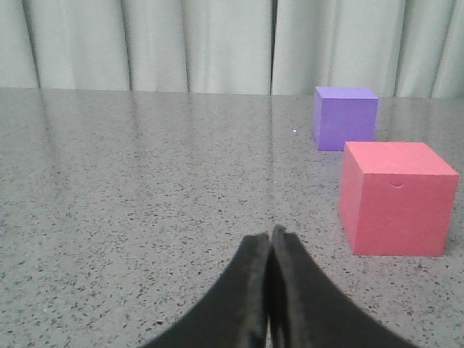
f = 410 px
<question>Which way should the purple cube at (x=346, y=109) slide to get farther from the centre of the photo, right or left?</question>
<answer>right</answer>
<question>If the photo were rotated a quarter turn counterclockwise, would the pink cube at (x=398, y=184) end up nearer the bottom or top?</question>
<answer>top</answer>
